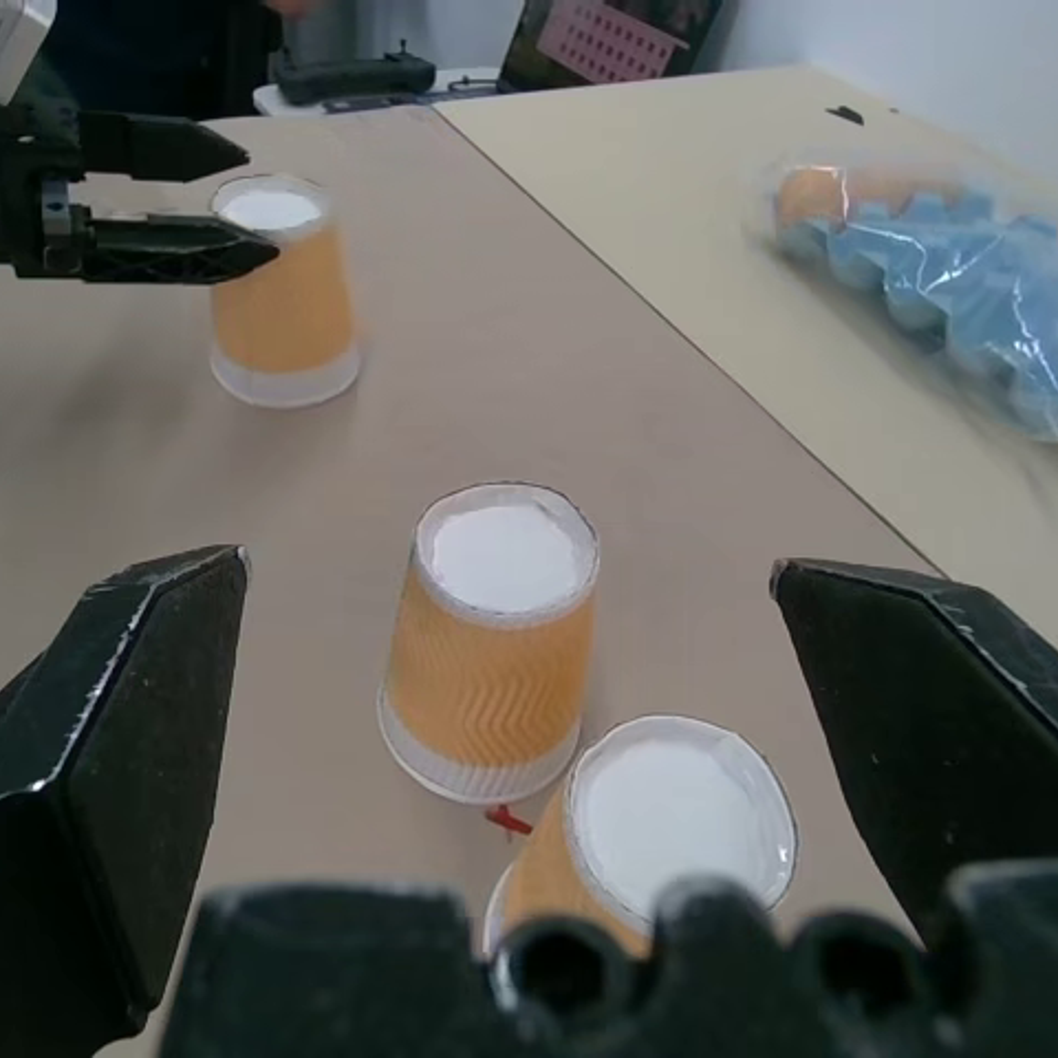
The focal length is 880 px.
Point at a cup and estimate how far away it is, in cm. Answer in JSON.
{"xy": [492, 644], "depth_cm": 24.1}
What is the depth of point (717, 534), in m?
0.370
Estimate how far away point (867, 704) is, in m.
0.083
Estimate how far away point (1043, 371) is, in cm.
42.0
